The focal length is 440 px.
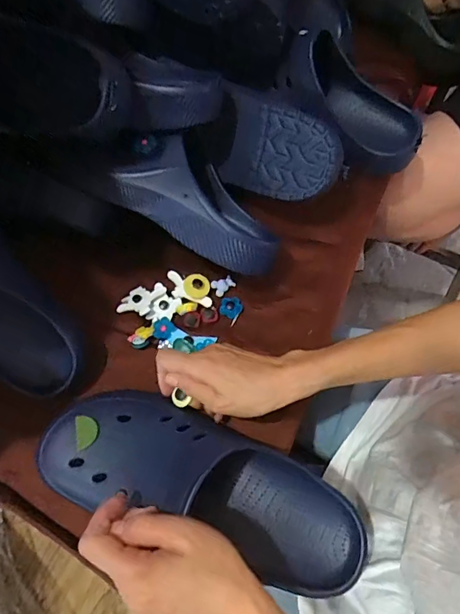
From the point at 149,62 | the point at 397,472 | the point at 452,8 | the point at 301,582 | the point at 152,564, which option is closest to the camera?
the point at 152,564

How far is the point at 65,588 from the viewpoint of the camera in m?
0.403

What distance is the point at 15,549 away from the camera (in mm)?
421

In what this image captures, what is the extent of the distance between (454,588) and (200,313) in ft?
1.076

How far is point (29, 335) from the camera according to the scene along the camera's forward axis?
17.27 inches

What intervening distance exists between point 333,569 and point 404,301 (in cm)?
97.5

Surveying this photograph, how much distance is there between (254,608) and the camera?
29.1cm

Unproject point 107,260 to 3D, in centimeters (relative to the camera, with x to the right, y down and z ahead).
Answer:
(-14.4, -5.5, 52.0)

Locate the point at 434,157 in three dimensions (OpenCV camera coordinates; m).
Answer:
(0.285, -0.207, 0.611)

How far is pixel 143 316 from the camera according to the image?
0.492 meters

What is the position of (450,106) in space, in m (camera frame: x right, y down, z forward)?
(0.331, -0.302, 0.661)

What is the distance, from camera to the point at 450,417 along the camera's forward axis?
1.541 ft

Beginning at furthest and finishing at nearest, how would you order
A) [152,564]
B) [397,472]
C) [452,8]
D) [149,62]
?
1. [452,8]
2. [149,62]
3. [397,472]
4. [152,564]

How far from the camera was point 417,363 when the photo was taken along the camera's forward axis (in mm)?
389

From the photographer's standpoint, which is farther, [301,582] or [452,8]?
[452,8]

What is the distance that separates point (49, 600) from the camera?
400 mm

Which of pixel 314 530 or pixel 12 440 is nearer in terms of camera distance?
pixel 314 530

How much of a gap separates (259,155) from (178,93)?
0.107 meters

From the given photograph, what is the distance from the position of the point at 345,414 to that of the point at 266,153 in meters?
0.339

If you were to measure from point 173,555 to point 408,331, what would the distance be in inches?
10.25

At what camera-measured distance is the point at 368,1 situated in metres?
0.615

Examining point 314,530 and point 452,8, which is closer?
point 314,530

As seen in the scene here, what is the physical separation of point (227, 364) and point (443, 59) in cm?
56.5
